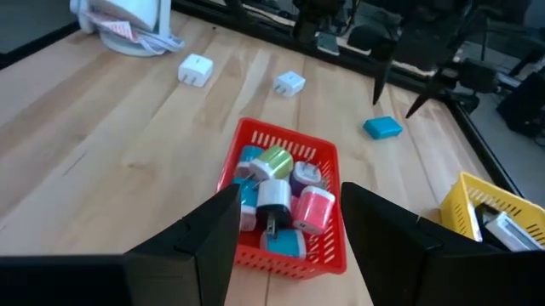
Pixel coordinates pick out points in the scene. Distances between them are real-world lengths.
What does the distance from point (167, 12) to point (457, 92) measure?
0.637 meters

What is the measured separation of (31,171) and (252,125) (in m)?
0.215

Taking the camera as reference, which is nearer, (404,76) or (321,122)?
(321,122)

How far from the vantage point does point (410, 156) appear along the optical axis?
448mm

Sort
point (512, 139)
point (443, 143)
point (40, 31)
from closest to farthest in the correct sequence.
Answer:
point (40, 31) → point (443, 143) → point (512, 139)

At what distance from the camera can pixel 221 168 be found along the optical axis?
1.062ft

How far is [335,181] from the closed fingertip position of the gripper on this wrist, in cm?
18.1

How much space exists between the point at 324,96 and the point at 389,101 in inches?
6.19

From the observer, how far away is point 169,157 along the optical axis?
314 millimetres

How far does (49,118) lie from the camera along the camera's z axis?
305 millimetres

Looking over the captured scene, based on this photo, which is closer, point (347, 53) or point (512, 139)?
point (347, 53)

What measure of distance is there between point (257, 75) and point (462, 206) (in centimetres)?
36.4

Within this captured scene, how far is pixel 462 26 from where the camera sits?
31.2 centimetres

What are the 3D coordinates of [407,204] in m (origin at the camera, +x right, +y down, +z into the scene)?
(0.181, 0.072, 0.367)

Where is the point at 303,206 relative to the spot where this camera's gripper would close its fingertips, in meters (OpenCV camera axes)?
(0.018, 0.032, 0.137)

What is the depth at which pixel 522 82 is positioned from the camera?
280.3cm

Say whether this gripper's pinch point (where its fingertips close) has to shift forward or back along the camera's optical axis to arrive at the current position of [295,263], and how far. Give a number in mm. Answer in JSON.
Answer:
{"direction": "forward", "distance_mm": 101}

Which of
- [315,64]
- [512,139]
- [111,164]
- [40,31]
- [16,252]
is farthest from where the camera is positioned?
[512,139]

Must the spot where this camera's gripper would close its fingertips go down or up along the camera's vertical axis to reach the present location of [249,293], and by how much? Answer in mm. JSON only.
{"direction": "down", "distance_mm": 104}

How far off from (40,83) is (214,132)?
0.218 metres

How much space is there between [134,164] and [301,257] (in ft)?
0.645

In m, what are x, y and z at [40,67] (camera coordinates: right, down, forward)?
(-0.300, -0.107, 0.356)

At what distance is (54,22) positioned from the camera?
43.7 cm

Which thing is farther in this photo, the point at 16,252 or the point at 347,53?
the point at 347,53

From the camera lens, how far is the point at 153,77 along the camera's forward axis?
1.337 feet

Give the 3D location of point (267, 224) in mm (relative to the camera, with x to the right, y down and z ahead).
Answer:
(-3, 64, 240)

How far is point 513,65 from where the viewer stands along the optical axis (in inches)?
141.67
